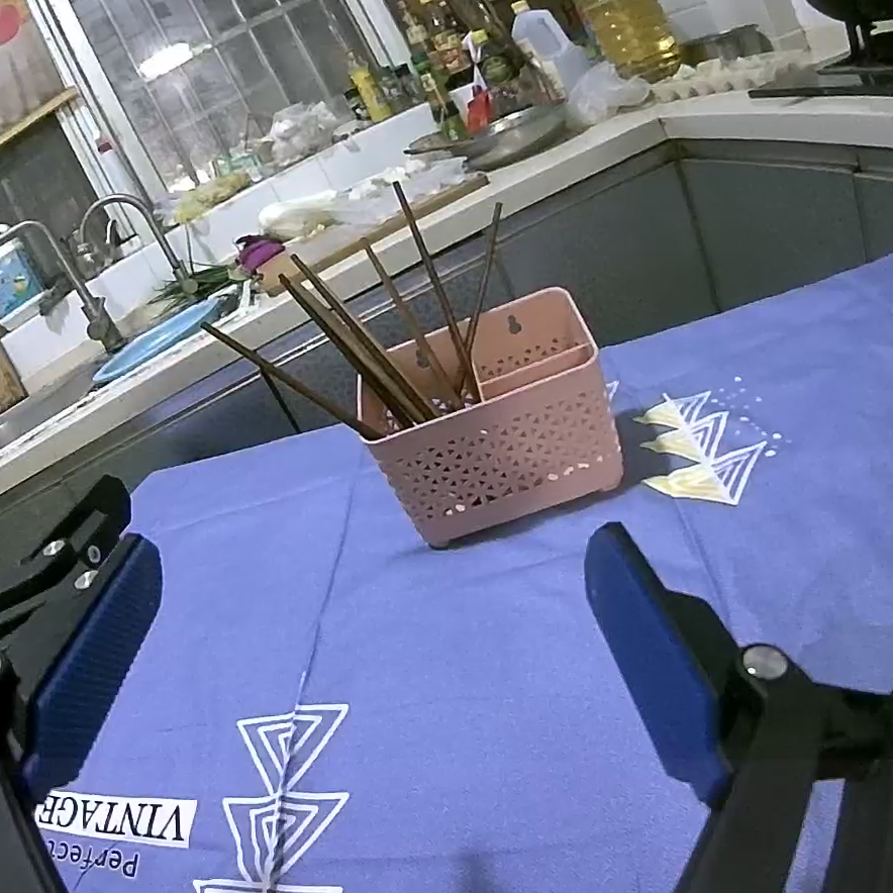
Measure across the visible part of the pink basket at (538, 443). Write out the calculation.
True span ≈ 15.5 cm
Opposite edges: (374, 457), (603, 380)
Span in pixels = √((603 - 374)² + (457 - 380)²) = 242 px
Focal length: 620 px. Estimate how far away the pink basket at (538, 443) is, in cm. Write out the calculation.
Distance from the camera = focal length × true span / span in pixels = 620 × 15.5 / 242 = 39.7 cm
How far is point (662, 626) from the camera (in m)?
0.078
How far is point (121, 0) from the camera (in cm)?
132.9
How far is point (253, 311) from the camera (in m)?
0.895
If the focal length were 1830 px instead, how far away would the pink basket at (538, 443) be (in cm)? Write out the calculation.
Distance from the camera = focal length × true span / span in pixels = 1830 × 15.5 / 242 = 117.2 cm
